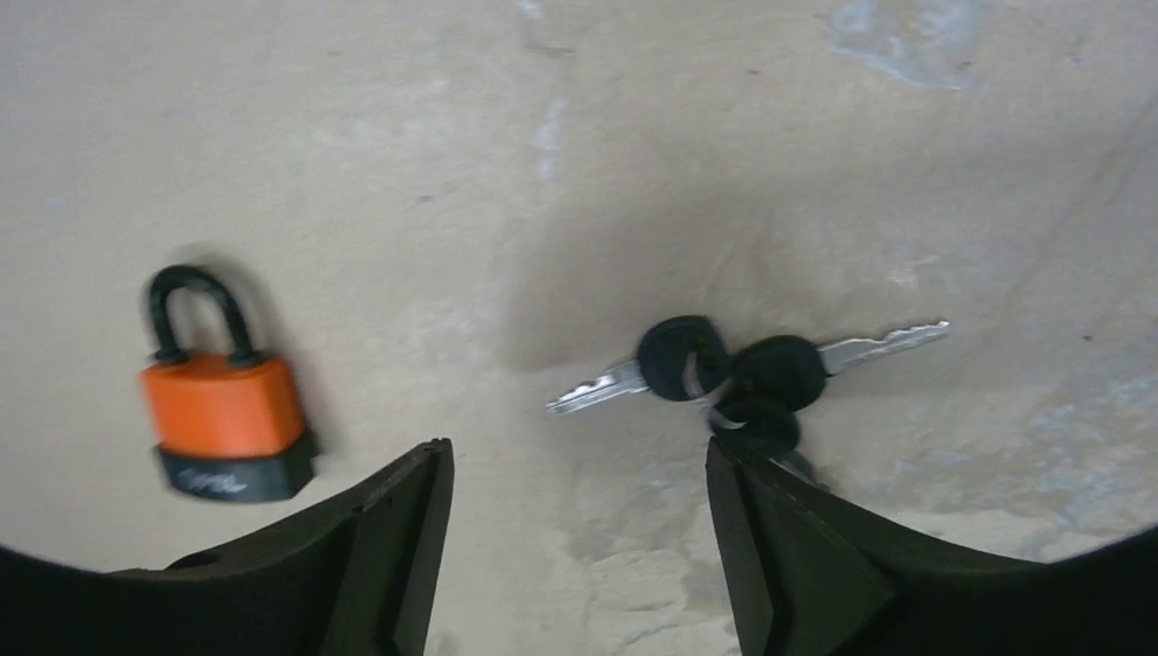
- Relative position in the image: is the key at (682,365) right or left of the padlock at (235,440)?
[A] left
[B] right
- [B]
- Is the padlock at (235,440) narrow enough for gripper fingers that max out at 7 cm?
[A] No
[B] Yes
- [B]
